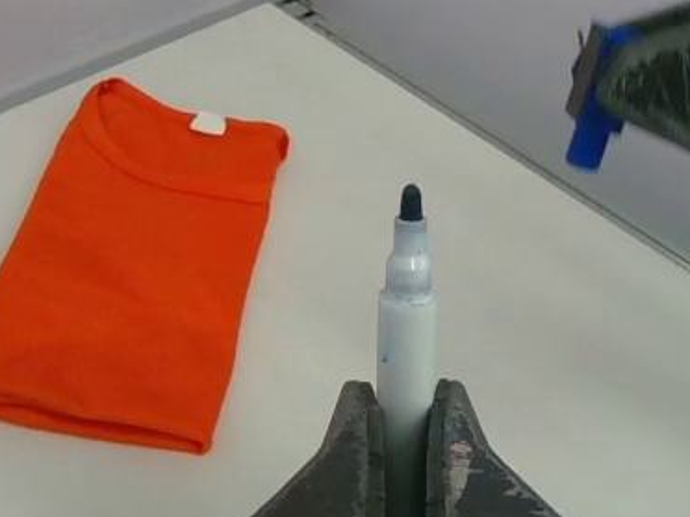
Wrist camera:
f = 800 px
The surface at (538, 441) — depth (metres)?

0.526 m.

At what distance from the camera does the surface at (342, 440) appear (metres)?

0.111 m.

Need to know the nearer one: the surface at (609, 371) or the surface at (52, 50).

The surface at (609, 371).

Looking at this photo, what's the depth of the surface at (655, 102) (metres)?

0.175 m.

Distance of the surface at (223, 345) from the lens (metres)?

0.521 m.

